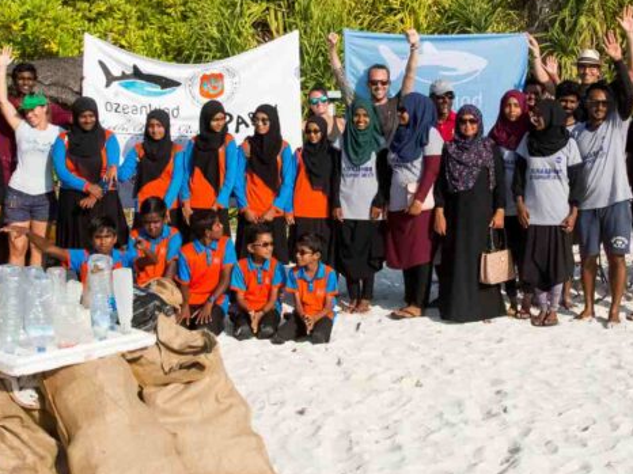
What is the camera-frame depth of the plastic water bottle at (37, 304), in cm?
405.9
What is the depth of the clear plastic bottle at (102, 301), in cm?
421.5
